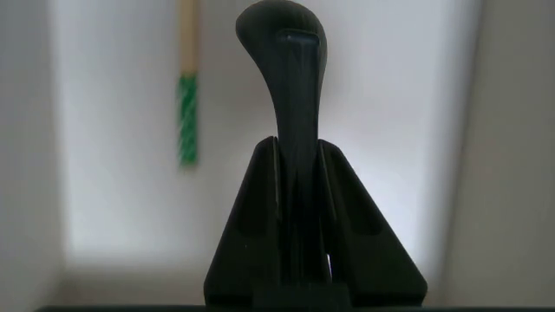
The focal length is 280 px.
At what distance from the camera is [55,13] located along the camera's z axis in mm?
220

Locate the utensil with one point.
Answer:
(286, 78)

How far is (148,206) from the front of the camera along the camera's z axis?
0.773 feet
